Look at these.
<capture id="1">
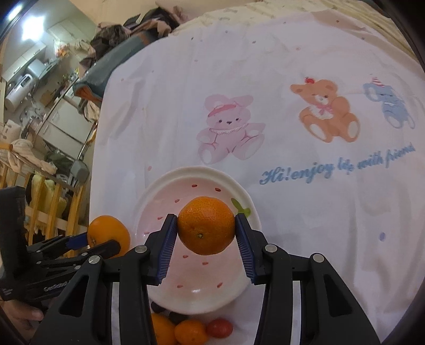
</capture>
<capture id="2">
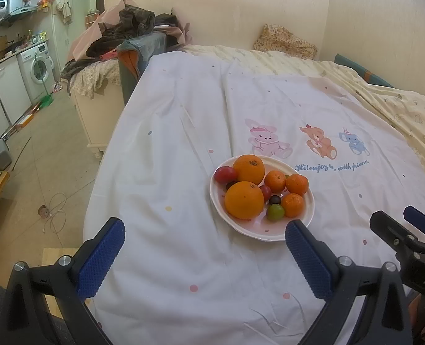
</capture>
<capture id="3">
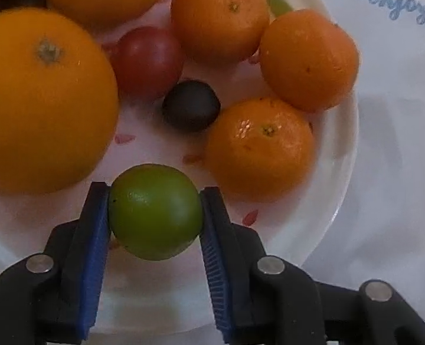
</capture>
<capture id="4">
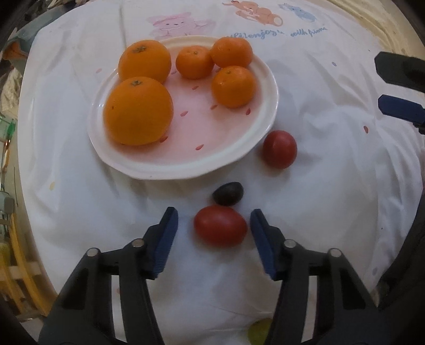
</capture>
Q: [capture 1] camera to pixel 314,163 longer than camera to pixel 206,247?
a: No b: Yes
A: b
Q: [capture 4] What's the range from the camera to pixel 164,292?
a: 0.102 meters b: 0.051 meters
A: a
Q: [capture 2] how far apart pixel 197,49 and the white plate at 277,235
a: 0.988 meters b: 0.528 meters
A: a
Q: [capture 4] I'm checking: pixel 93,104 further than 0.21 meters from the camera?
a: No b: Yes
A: a
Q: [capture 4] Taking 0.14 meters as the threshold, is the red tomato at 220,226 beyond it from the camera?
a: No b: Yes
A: a
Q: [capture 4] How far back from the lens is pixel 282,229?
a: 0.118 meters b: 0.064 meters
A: a
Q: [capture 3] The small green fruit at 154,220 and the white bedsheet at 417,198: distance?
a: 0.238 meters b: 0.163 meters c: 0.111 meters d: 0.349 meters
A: b
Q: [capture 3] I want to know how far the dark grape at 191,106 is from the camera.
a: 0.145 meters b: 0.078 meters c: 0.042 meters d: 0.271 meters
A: a
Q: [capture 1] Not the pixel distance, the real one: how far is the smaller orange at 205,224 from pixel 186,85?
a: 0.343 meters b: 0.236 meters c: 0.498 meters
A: a
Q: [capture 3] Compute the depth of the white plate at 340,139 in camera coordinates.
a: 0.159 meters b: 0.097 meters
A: a
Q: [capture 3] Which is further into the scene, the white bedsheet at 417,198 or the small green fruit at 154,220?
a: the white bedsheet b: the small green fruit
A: a
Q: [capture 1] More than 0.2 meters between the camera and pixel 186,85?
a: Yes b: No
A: a
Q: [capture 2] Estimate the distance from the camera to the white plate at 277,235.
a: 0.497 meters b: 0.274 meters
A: b
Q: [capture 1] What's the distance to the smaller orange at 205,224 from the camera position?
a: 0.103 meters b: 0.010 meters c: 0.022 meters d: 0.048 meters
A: a
